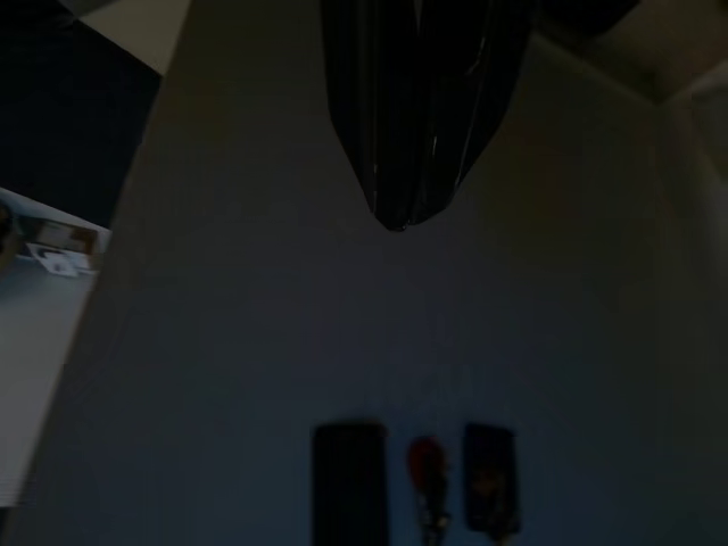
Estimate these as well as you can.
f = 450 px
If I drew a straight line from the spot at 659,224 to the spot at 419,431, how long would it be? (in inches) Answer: Approximately 26.4 in.
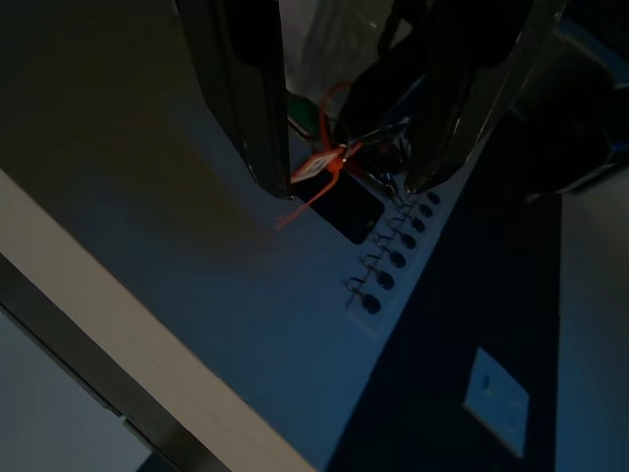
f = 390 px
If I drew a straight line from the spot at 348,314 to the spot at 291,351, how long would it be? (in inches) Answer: Approximately 3.2 in.
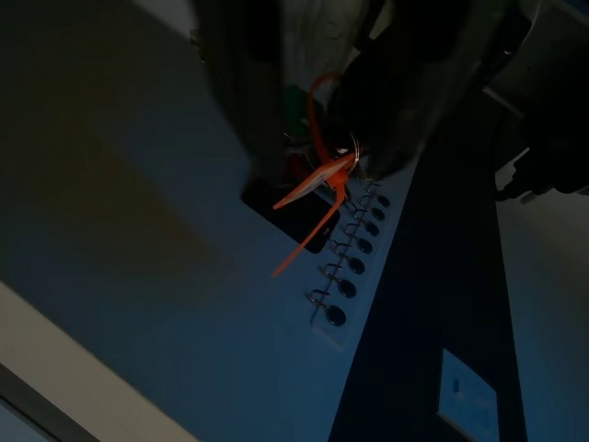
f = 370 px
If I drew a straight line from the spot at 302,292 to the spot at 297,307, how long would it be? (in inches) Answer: Approximately 0.8 in.
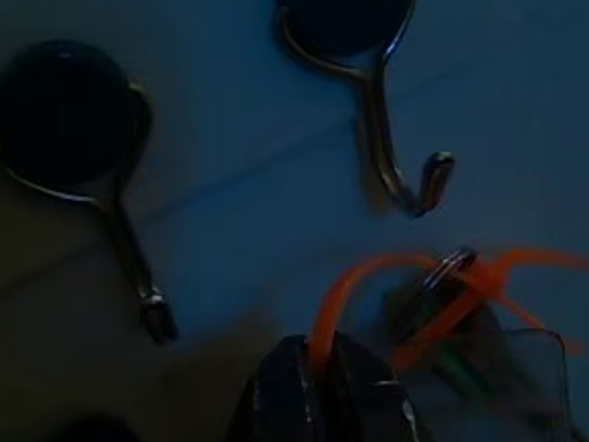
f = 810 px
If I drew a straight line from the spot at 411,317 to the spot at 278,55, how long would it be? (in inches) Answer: Approximately 1.8 in.
